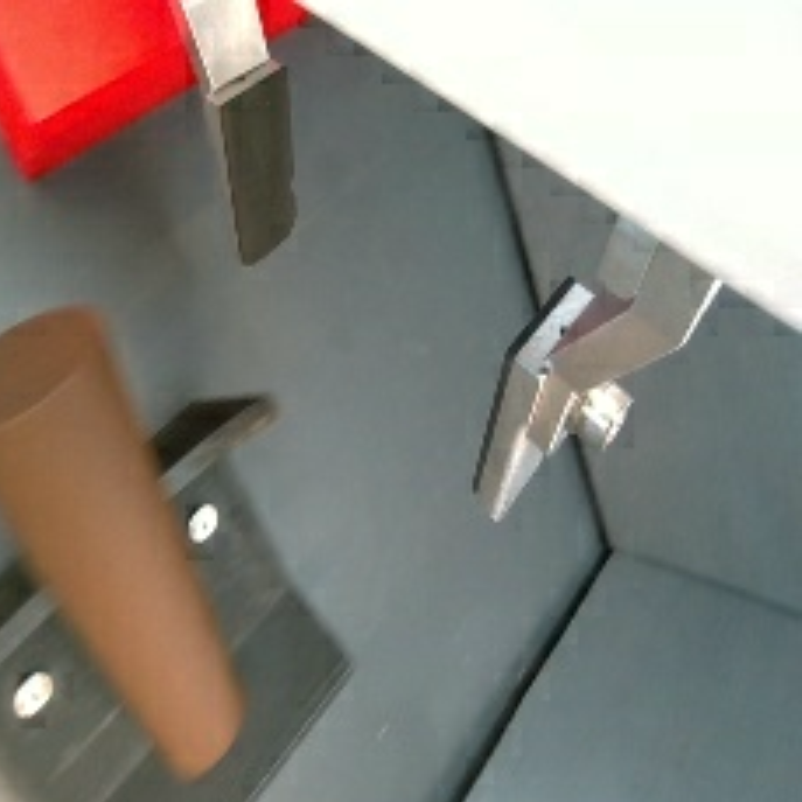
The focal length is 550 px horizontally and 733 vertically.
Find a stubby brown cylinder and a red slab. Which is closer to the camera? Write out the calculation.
Stubby brown cylinder: at (43, 415), depth ≈ 10.4 cm
Red slab: at (57, 78), depth ≈ 15.8 cm
Depths: 10.4 < 15.8
Answer: stubby brown cylinder
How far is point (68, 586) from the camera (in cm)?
13.0
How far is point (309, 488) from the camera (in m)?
0.263
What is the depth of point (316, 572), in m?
0.267
